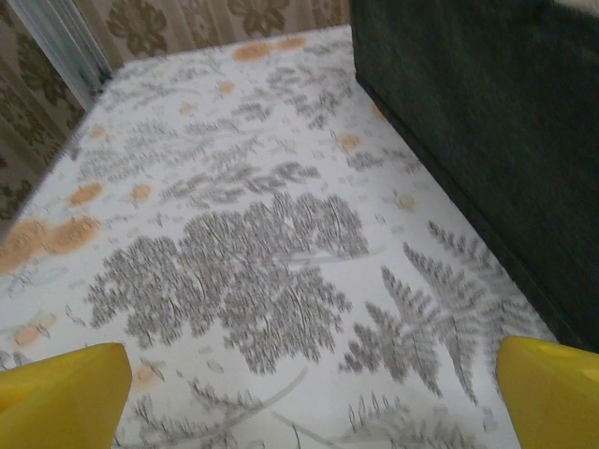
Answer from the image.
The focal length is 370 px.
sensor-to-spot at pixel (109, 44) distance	0.425 metres.
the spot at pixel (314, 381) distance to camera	0.152 metres.
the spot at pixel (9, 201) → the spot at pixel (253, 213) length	0.266 metres.
